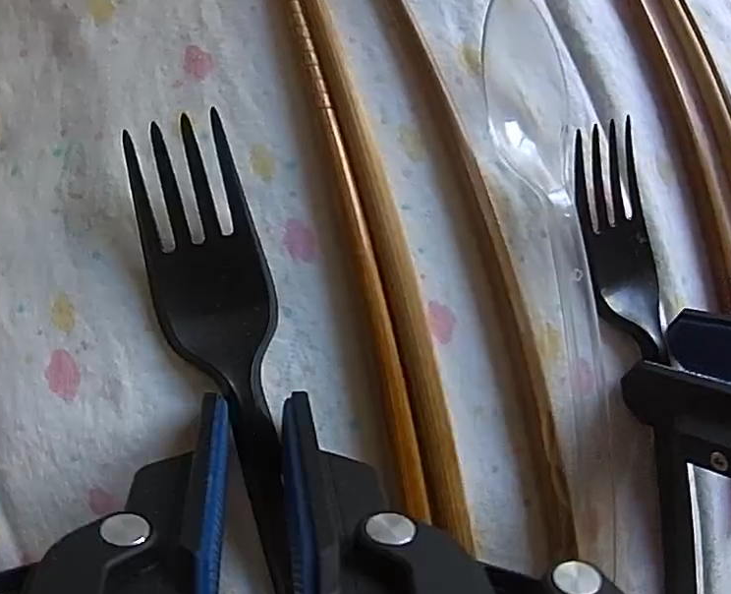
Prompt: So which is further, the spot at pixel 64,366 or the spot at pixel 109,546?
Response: the spot at pixel 64,366

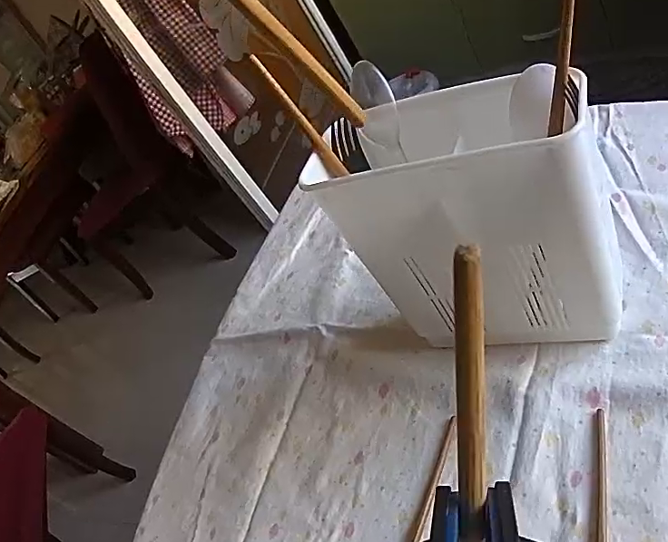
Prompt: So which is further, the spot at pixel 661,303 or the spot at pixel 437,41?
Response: the spot at pixel 437,41

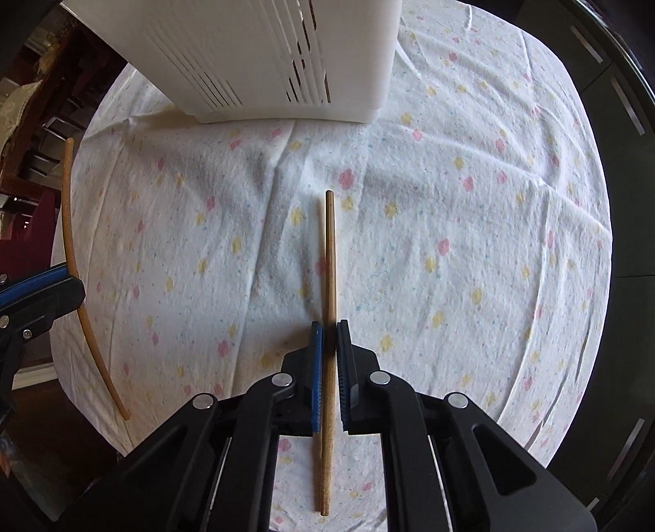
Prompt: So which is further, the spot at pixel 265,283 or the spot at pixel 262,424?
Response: the spot at pixel 265,283

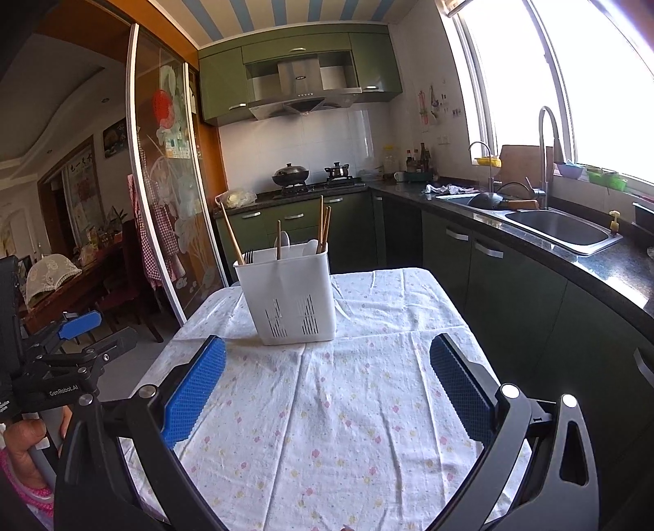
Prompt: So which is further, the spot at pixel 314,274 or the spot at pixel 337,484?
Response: the spot at pixel 314,274

